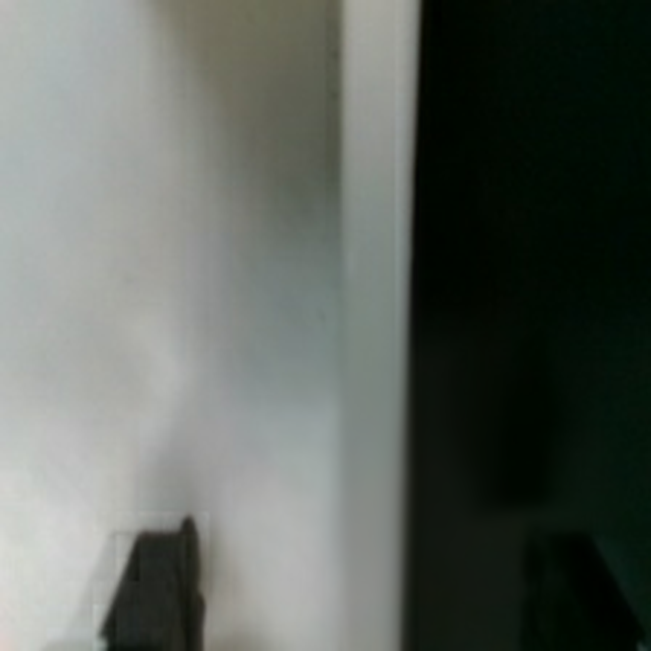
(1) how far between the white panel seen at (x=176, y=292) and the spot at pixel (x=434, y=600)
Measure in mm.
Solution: Approximately 63 millimeters
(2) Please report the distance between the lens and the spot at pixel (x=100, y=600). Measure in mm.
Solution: Approximately 93 millimeters
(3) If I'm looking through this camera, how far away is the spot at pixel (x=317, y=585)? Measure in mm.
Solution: Approximately 95 millimeters
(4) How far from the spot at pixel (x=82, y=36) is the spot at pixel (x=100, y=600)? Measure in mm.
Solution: Approximately 61 millimeters
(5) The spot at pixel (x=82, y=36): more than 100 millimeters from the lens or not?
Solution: No
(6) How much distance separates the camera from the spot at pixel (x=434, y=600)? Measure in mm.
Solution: Approximately 98 millimeters
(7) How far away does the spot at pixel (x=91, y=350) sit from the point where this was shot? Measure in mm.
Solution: Approximately 81 millimeters
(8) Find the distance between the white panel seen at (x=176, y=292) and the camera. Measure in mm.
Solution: Approximately 80 millimeters
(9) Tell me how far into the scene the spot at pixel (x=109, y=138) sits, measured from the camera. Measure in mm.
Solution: Approximately 74 millimeters
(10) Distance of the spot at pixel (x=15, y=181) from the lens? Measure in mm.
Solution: Approximately 74 millimeters
